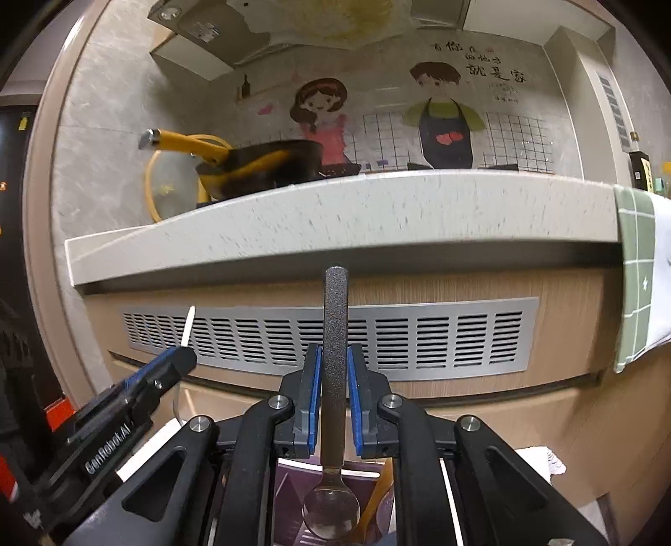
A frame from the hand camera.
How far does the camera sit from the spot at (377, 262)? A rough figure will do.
22 centimetres
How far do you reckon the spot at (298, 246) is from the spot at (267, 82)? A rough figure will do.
89 centimetres
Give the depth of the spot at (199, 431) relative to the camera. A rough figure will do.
6 centimetres
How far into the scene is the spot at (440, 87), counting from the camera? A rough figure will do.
58 centimetres
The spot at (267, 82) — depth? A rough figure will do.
70 centimetres
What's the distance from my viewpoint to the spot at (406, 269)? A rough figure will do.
21 centimetres
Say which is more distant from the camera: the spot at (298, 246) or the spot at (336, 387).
the spot at (298, 246)
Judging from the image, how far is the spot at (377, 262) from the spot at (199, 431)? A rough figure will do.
19 centimetres
